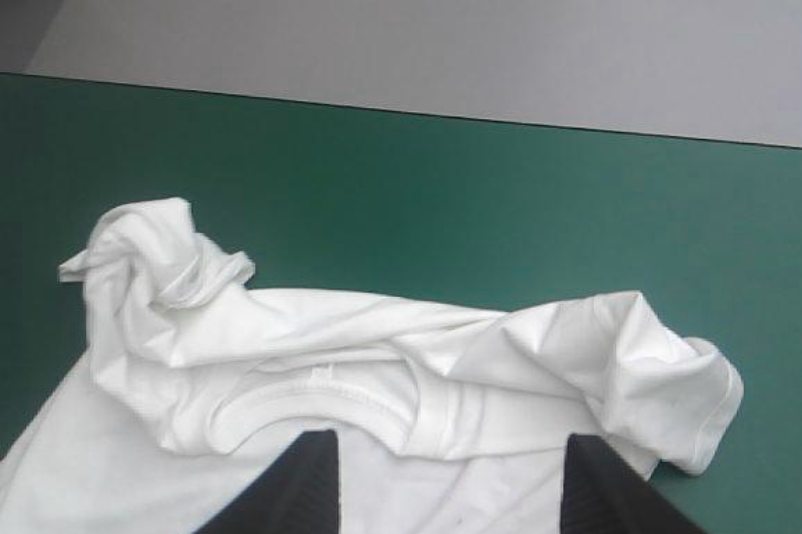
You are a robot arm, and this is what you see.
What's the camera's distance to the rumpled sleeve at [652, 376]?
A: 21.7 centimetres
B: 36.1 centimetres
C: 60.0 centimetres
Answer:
B
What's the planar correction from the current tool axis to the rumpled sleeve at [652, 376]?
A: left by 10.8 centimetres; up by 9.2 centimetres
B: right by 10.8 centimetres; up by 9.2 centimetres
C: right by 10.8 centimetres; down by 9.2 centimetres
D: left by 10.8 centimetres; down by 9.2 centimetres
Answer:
C
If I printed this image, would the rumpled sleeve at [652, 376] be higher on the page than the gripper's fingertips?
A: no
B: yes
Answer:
B
